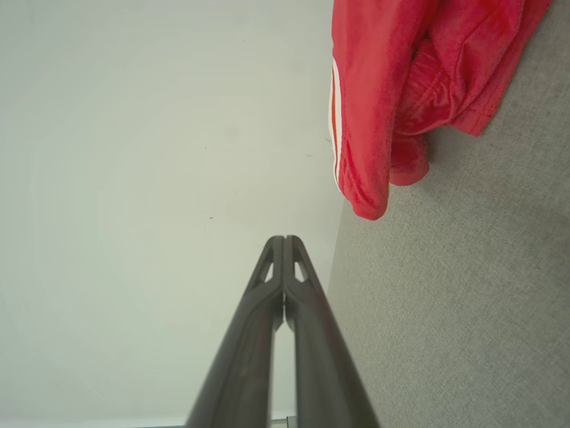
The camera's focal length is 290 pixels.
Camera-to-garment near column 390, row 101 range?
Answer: ~14.2 centimeters
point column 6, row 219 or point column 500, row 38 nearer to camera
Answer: Point column 500, row 38
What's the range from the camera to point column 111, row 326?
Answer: ~77.1 centimeters
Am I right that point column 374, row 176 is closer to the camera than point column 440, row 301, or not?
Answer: Yes
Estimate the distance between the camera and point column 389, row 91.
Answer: ~14.1 centimeters
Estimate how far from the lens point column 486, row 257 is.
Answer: ~15.5 centimeters
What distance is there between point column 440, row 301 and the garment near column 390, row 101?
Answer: ~13.7 centimeters
